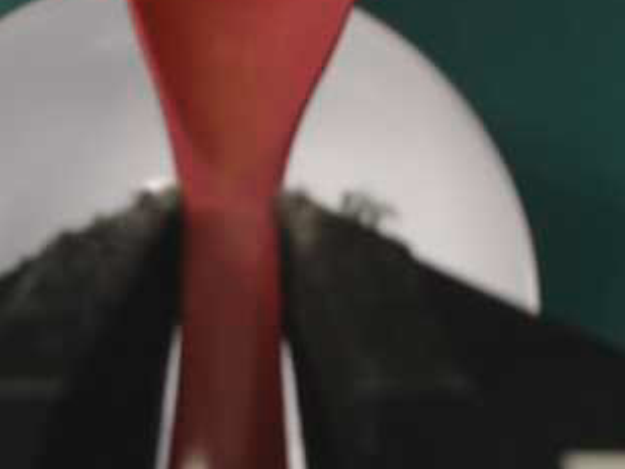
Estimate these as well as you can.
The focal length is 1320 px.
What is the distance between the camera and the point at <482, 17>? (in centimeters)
37.3 cm.
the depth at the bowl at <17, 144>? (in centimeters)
31.5 cm.
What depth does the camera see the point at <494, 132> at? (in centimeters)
36.6 cm.
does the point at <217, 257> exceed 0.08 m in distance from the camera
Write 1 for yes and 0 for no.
1
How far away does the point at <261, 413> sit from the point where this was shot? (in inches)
6.1 in.
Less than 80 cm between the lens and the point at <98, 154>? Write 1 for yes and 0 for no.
1
